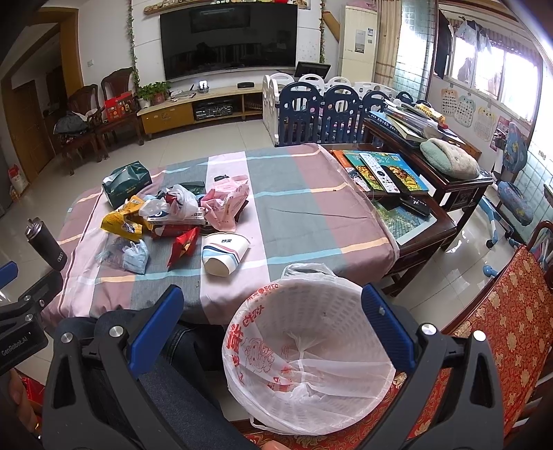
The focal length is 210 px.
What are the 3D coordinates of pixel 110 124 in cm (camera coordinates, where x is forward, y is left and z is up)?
(170.8, 189.5, 115.8)

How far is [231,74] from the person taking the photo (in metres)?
2.186

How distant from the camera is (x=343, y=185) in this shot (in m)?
0.585

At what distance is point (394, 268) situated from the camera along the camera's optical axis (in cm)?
59.3

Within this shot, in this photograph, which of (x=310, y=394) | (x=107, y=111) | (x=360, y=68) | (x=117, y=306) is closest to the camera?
(x=117, y=306)

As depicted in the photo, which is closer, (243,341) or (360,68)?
(243,341)

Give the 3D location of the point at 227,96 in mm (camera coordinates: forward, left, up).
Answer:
(2091, 536, 1469)

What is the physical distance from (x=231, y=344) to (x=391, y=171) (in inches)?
25.36

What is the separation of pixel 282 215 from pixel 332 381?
0.403m

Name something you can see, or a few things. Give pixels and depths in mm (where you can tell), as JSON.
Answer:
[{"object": "white bin", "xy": [311, 360], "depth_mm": 424}, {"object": "cup", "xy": [225, 251], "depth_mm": 381}, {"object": "red patterned chair", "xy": [501, 312]}]

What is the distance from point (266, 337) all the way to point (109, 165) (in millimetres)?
2472

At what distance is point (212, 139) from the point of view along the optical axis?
1.998 meters

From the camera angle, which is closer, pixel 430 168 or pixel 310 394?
pixel 310 394

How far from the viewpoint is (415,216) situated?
1.680 ft

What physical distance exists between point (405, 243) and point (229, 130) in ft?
7.147

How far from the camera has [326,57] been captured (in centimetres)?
223.7

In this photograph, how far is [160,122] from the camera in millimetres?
1987

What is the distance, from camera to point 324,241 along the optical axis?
1.467ft
